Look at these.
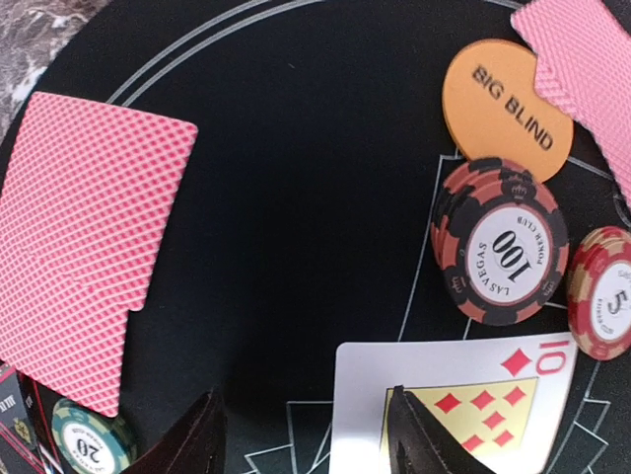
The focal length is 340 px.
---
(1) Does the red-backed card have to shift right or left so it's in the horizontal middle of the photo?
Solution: right
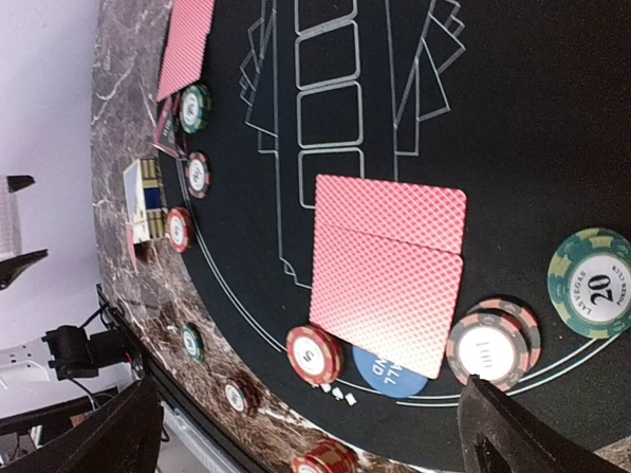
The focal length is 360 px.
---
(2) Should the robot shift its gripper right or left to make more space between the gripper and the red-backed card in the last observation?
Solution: left
